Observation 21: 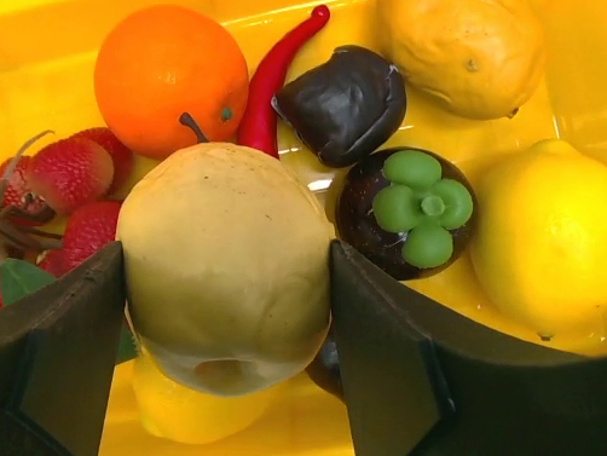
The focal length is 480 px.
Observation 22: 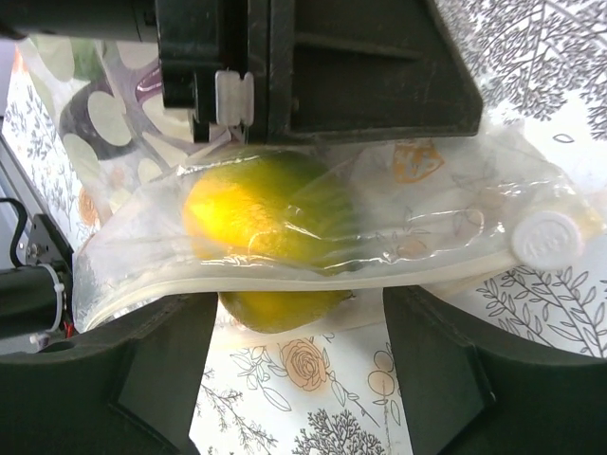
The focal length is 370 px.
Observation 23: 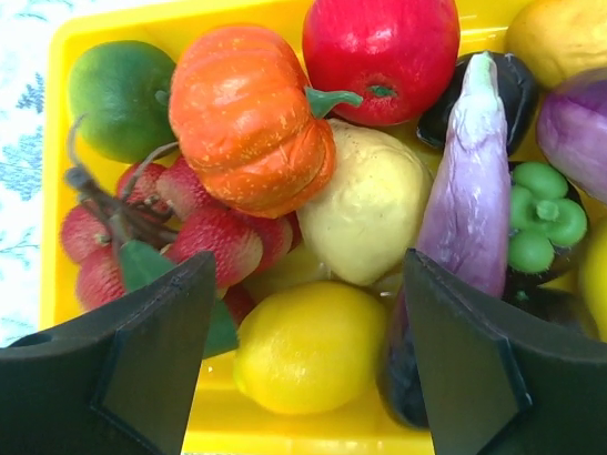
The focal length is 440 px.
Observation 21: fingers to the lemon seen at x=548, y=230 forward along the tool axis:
4 cm
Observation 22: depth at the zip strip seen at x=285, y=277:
12 cm
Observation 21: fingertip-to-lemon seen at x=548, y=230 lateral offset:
14 cm to the right
